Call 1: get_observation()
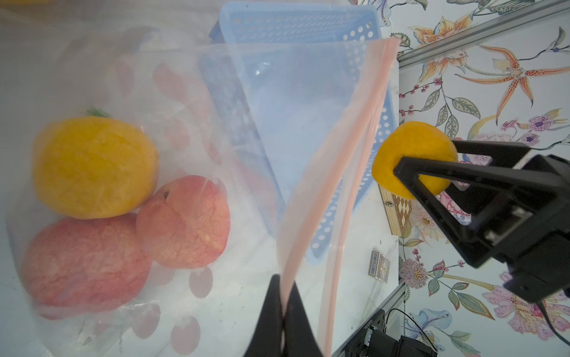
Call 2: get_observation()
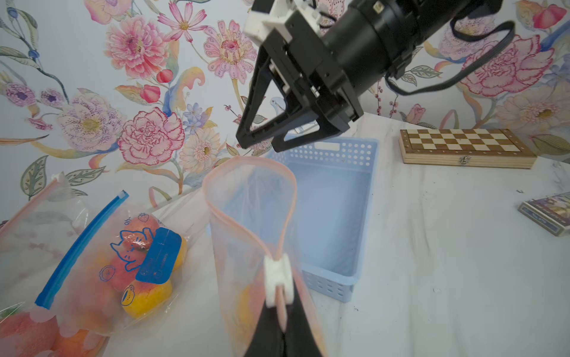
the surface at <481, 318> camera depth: 10 inches.
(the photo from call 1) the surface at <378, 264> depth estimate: 20 inches.
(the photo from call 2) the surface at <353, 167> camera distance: 20 inches.
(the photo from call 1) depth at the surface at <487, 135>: 23 inches.
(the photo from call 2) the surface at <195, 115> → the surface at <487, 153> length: 28 inches.
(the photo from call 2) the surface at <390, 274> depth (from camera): 12 inches.
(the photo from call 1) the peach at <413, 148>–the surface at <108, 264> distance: 9 inches.
